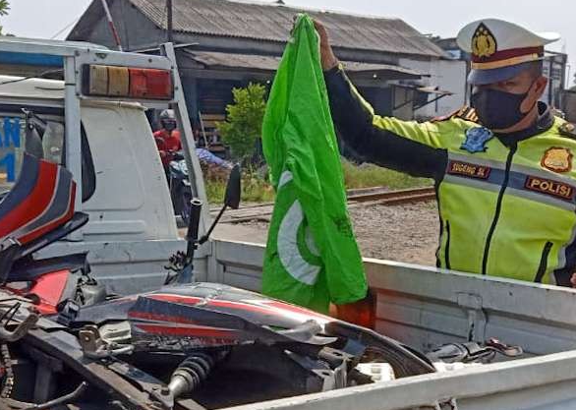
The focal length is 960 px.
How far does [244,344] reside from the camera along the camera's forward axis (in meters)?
2.53

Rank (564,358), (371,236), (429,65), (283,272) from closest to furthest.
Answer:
(564,358), (283,272), (371,236), (429,65)

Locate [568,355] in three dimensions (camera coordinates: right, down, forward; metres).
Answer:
(0.63, 0.34, 2.16)

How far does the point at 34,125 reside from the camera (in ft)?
12.8

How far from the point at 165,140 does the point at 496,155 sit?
404 inches

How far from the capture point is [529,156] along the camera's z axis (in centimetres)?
364

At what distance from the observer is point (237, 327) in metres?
2.49

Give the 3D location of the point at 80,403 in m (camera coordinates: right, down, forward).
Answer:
(-0.51, 0.49, 2.33)

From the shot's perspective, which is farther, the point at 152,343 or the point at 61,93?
the point at 61,93

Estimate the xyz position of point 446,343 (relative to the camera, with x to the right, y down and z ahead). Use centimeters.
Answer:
(56, 49, 339)

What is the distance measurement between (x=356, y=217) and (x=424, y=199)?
333 centimetres

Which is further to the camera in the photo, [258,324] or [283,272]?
[283,272]

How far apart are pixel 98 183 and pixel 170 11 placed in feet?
76.8

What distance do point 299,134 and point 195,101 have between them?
25.5m

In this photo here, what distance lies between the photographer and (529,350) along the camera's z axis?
3138mm

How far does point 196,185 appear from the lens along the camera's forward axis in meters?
4.41

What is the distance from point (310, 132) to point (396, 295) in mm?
708

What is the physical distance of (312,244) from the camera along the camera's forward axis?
339 centimetres

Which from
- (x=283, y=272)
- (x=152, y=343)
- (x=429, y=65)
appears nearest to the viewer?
(x=152, y=343)

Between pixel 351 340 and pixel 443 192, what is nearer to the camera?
pixel 351 340

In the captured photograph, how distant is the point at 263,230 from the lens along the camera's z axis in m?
14.3

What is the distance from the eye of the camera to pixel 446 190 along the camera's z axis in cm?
380

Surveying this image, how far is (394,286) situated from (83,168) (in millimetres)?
1466
